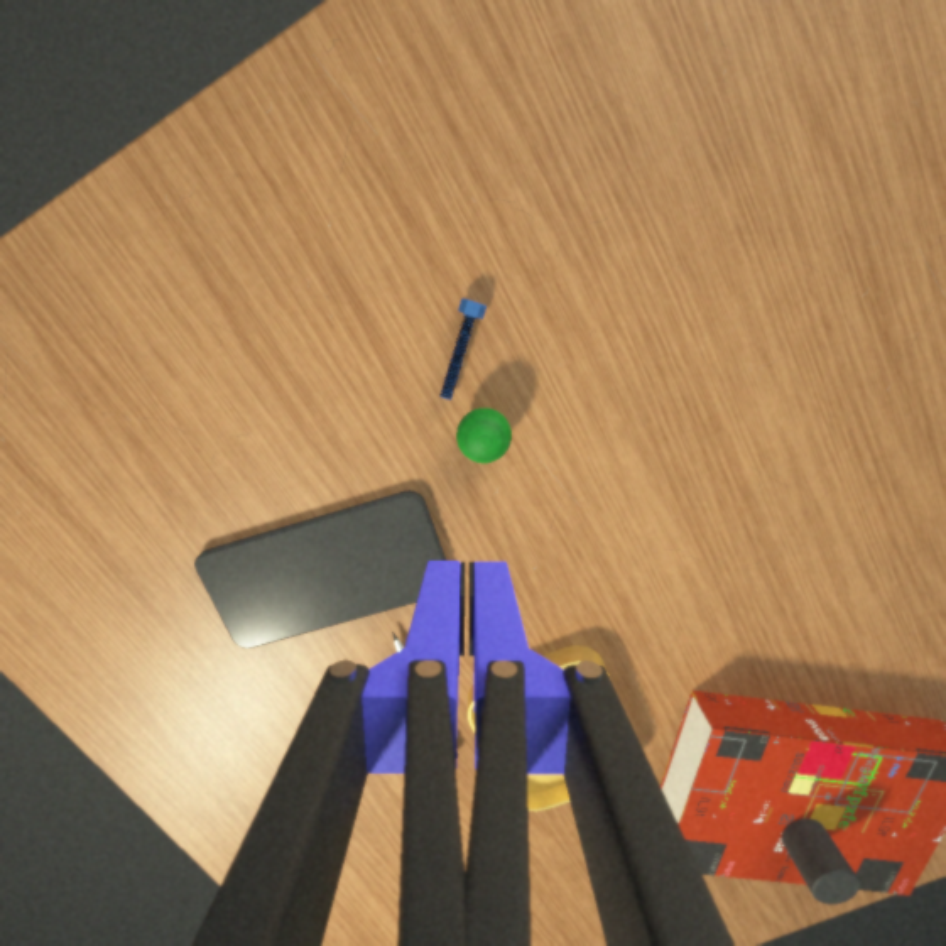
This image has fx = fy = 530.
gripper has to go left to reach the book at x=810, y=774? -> No
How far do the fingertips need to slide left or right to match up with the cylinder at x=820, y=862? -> Right: 22.4 centimeters
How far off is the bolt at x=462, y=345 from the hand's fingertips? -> 18.1 centimeters
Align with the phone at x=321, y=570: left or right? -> Left
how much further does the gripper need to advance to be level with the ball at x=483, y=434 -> 15.2 centimeters
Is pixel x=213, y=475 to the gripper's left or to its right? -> Left
